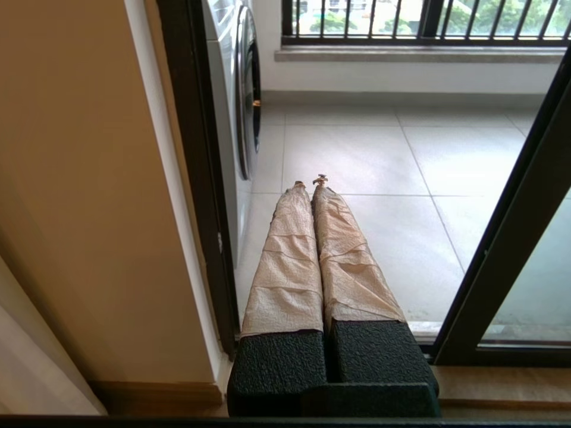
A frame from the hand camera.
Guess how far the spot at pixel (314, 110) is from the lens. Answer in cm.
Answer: roughly 209.0 centimetres
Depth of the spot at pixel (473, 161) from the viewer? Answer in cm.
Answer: roughly 174.4 centimetres
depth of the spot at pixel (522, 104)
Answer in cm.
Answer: roughly 208.7 centimetres
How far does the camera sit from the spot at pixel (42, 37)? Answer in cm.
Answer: roughly 41.2 centimetres
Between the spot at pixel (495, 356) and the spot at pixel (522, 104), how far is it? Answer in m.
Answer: roughly 1.637 metres
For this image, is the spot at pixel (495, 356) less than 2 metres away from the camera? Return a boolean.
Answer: true
